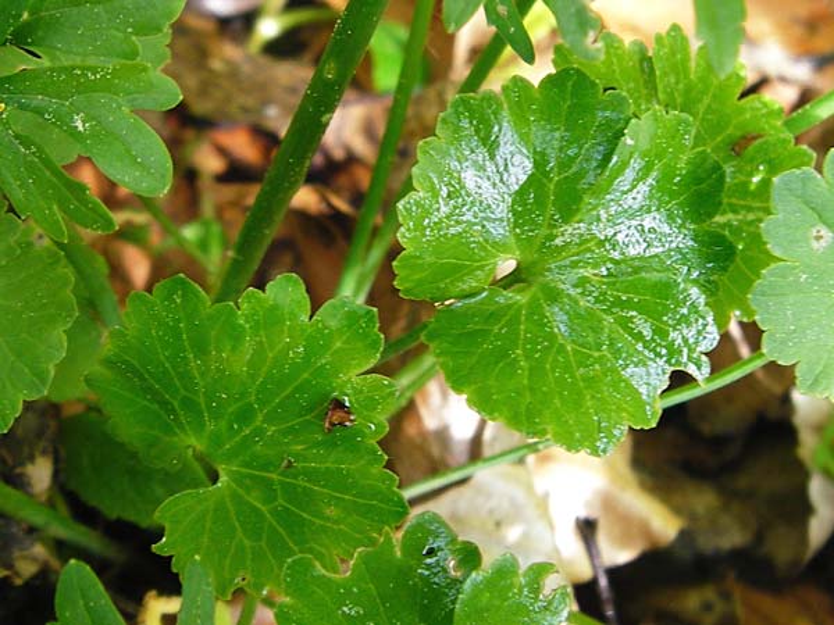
<question>whether pixel column 588, row 479 is farther from the viewer than the green stem @ column 540, row 446
Write 1 for yes and 0 for no.</question>
<answer>1</answer>
<question>whether pixel column 683, row 477 is farther from the viewer than the small green leaflet @ column 565, row 253
Write 1 for yes and 0 for no.</question>
<answer>1</answer>
<question>Straight-line distance, pixel column 658, row 299 to the small green leaflet @ column 565, row 253?</question>
<answer>1.1cm</answer>
<question>Can you tell how far pixel column 349, row 500 is from the camera?</question>
<answer>17.0cm</answer>
<question>what is distance between pixel column 349, row 500 and the green stem @ column 540, row 446</question>
<answer>3.1cm</answer>
<question>Give me the range from the camera to pixel column 658, row 299.</question>
<answer>16.9cm</answer>
